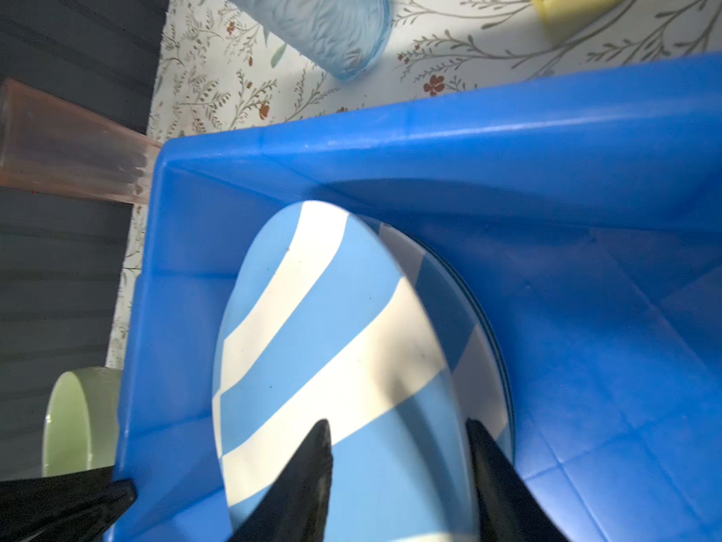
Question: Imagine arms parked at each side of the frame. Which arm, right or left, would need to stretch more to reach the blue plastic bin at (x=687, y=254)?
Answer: left

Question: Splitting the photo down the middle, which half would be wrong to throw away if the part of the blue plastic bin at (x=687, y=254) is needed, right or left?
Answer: right

